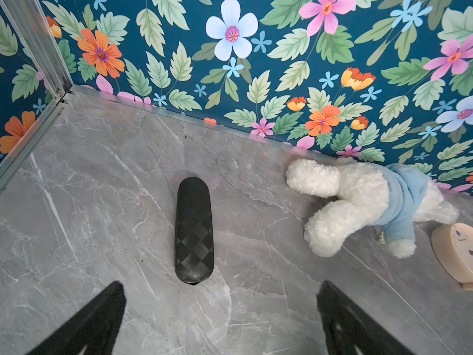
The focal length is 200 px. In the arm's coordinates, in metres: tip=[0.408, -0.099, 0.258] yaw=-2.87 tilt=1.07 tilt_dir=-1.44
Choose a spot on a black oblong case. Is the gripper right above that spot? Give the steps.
Black oblong case: pixel (193, 221)
Going straight down, the gripper lands at: (184, 309)
Gap right in the picture ~ -0.001 m
Gap up in the picture ~ 0.113 m
Picture right, in the arm's axes = (cos(yaw), sin(yaw)) = (cos(-2.87), sin(-2.87)) = (-0.963, -0.268)
Picture up, in the arm's axes = (-sin(yaw), cos(yaw)) = (0.268, -0.963)
Move = gap right * picture right + gap up * picture up = -0.001 * (-0.963, -0.268) + 0.113 * (0.268, -0.963) = (0.031, -0.109) m
New position = tip + move = (0.408, -0.099) + (0.031, -0.109) = (0.439, -0.208) m
Length of the move = sqrt(0.031**2 + (-0.109)**2) = 0.113 m
Lined up (within 0.02 m)? 0.113 >= 0.02, so no
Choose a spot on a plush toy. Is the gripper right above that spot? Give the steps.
Plush toy: pixel (390, 196)
Going straight down, the gripper lands at: (184, 309)
Gap right in the picture ~ 0.340 m
Gap up in the picture ~ 0.161 m
Picture right, in the arm's axes = (cos(yaw), sin(yaw)) = (cos(-2.87), sin(-2.87)) = (-0.963, -0.268)
Picture up, in the arm's axes = (-sin(yaw), cos(yaw)) = (0.268, -0.963)
Move = gap right * picture right + gap up * picture up = 0.340 * (-0.963, -0.268) + 0.161 * (0.268, -0.963) = (-0.284, -0.246) m
New position = tip + move = (0.408, -0.099) + (-0.284, -0.246) = (0.124, -0.345) m
Length of the move = sqrt((-0.284)**2 + (-0.246)**2) = 0.376 m
Lined up (within 0.02 m)? 0.376 >= 0.02, so no
